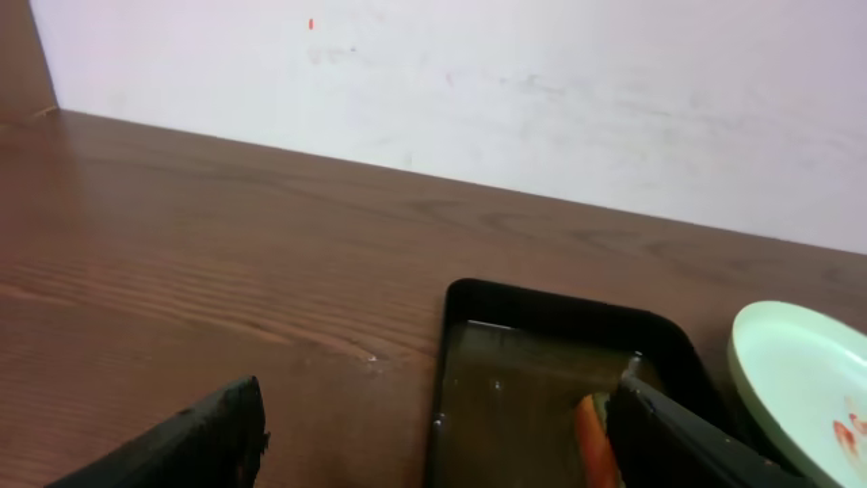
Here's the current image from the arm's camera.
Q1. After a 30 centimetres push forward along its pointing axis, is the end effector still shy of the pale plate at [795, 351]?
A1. nope

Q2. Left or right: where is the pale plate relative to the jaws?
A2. right

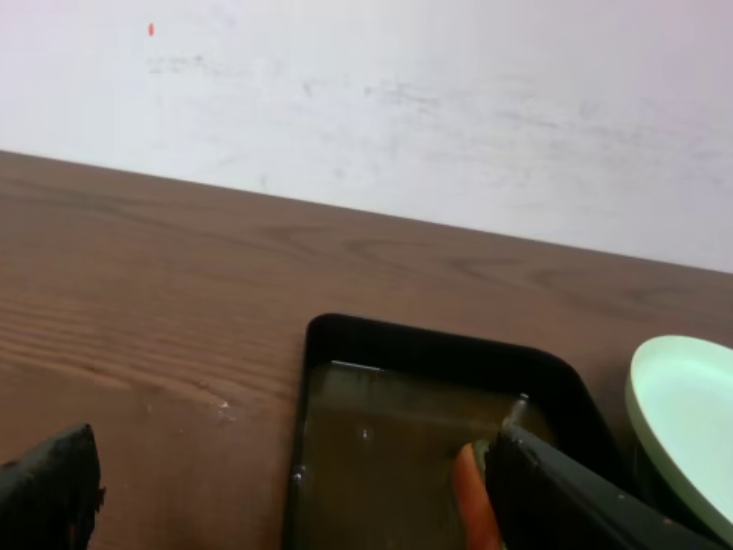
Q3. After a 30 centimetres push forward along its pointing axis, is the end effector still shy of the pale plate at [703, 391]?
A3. nope

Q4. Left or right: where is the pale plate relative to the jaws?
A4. right

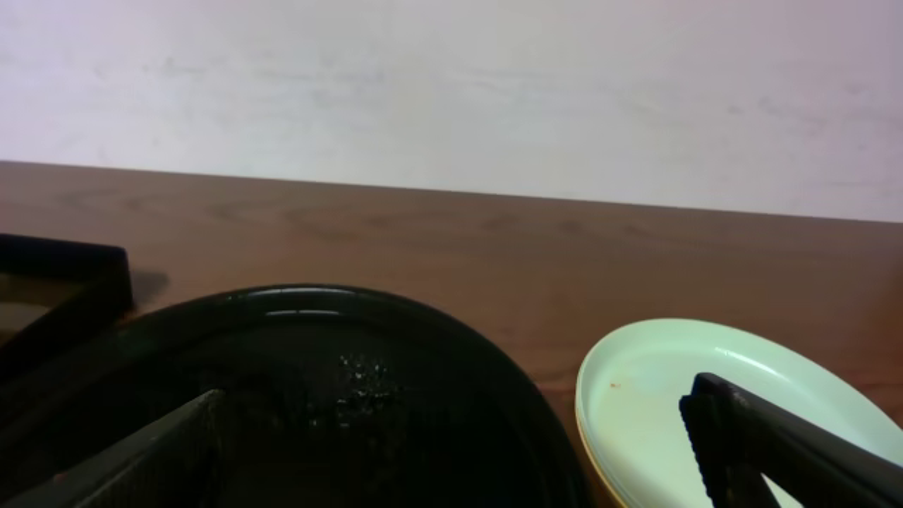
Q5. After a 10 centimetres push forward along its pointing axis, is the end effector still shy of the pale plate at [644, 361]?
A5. yep

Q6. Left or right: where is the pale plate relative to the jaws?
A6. right

